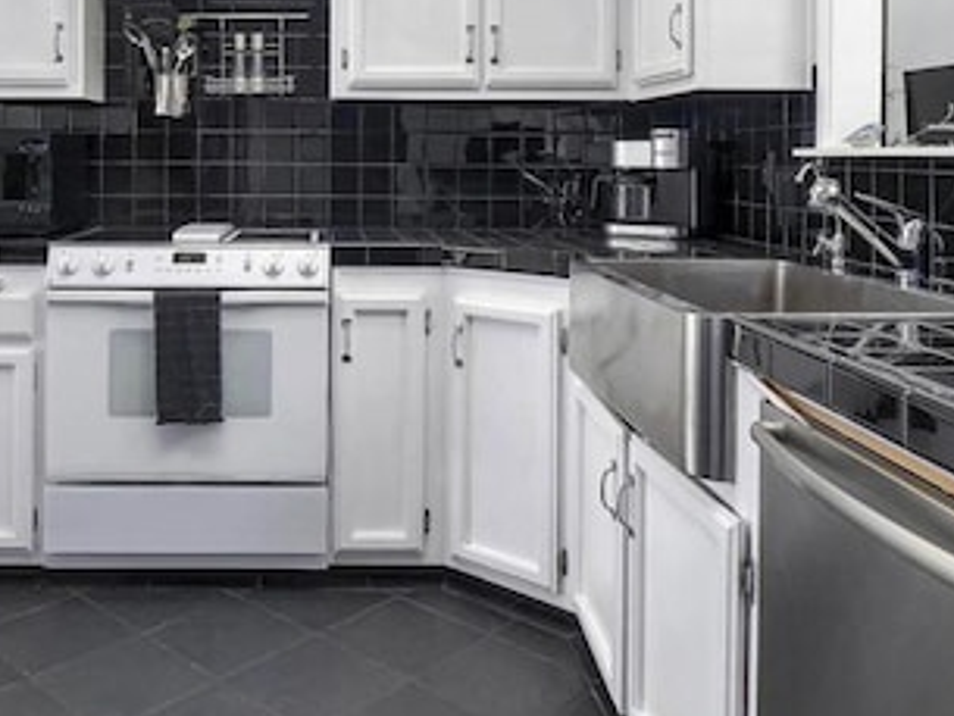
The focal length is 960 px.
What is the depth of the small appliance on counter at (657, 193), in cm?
265.6
